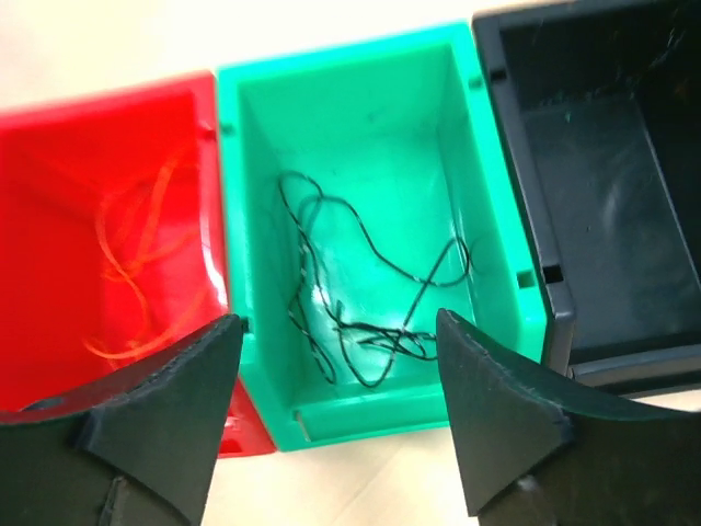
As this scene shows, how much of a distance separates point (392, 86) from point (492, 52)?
0.171 feet

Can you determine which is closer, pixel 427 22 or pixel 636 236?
pixel 636 236

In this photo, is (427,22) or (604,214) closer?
(604,214)

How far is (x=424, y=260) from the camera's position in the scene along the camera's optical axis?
250 mm

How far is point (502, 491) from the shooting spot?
87 millimetres

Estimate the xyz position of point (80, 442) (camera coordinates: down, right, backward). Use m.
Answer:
(0.026, -0.040, -0.063)

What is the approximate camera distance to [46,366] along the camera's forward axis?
0.680ft

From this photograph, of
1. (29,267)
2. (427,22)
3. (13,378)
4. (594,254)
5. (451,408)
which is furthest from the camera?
(427,22)

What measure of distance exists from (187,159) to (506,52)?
0.182m

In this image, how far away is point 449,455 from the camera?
22.7cm

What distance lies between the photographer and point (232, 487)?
0.234 m

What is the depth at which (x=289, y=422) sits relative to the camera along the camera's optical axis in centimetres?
19.0

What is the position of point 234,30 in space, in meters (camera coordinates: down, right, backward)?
(-0.168, -0.084, -0.306)

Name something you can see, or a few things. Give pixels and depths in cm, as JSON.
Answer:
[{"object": "red bin", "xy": [44, 164], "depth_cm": 22.1}]

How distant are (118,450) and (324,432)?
0.134 m

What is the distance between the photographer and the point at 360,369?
0.238 meters

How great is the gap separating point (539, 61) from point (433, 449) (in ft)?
0.689

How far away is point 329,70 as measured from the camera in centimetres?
20.3
